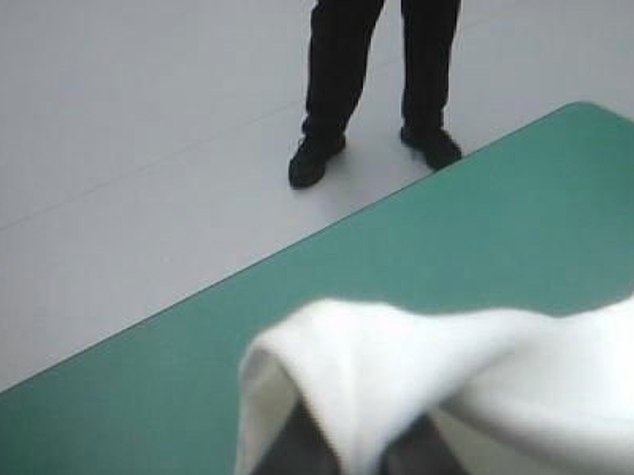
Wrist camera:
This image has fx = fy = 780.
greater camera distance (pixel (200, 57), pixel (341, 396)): Pixel (200, 57).
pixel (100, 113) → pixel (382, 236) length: 185 cm.
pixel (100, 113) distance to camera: 255 cm.
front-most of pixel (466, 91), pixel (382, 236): Pixel (382, 236).
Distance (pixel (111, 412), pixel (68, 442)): 4 cm.
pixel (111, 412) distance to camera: 77 cm.
